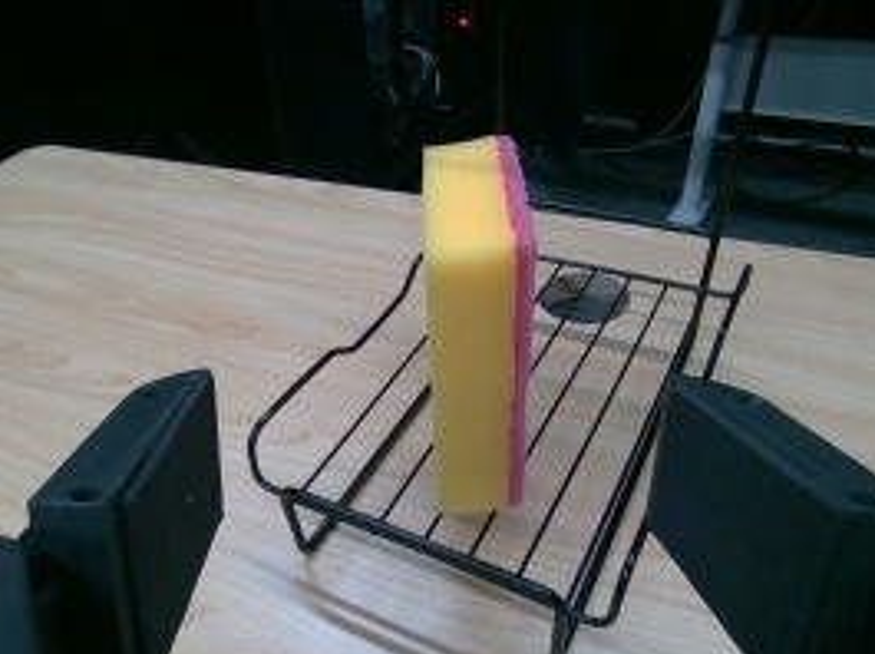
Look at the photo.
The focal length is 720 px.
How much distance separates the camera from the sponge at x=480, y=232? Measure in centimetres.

About 19.1 cm from the camera.

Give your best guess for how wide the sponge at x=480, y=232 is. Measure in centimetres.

2.8 cm, roughly.

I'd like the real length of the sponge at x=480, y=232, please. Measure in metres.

Looks like 0.126 m.

